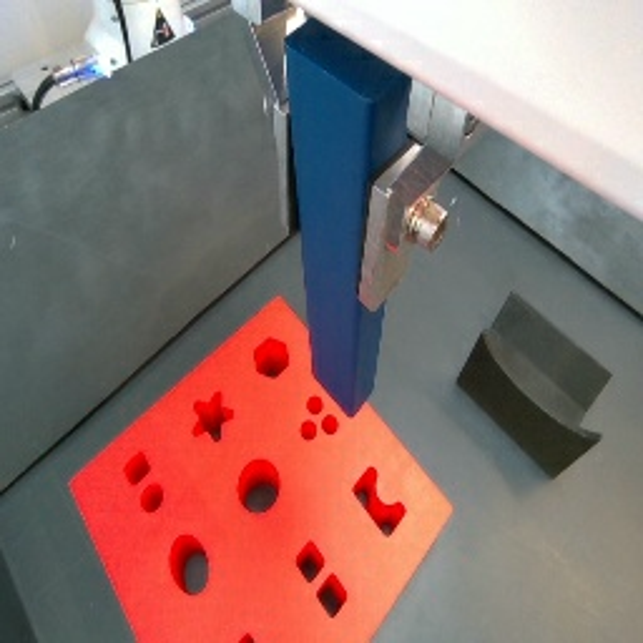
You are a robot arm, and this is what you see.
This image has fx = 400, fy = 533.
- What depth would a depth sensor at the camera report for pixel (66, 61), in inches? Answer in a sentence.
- The picture puts pixel (66, 61) at a depth of 25.1 inches.
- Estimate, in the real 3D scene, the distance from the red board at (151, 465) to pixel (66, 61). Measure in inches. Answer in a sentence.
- Measured point to point, the red board at (151, 465) and pixel (66, 61) are 22.7 inches apart.
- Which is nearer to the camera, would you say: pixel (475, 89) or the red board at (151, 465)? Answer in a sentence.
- Of pixel (475, 89) and the red board at (151, 465), nearest the camera position is pixel (475, 89).
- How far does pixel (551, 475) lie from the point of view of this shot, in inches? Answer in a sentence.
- The picture puts pixel (551, 475) at a depth of 15.6 inches.
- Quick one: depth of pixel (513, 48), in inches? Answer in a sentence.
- The distance between the lens and pixel (513, 48) is 2.6 inches.
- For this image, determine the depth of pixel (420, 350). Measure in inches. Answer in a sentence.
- Pixel (420, 350) appears at a camera distance of 18.0 inches.
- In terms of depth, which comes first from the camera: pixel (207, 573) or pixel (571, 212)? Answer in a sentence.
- Between pixel (207, 573) and pixel (571, 212), the lens is nearest to pixel (207, 573).
